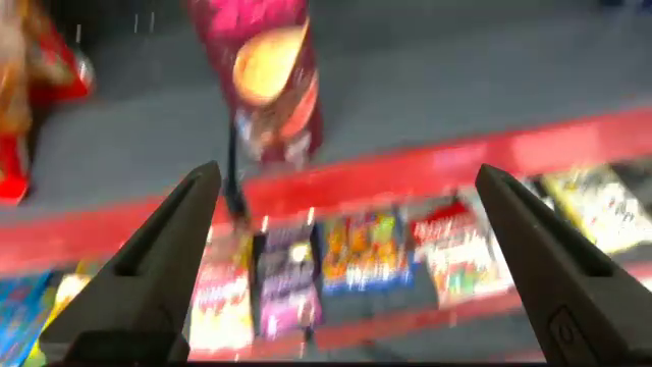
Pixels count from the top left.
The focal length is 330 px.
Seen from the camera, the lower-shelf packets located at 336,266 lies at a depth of 23 in.
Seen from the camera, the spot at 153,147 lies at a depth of 11 in.
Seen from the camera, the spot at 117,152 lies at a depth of 11 in.
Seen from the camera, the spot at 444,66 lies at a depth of 12 in.
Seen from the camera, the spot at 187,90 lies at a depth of 12 in.
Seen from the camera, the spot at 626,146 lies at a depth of 10 in.
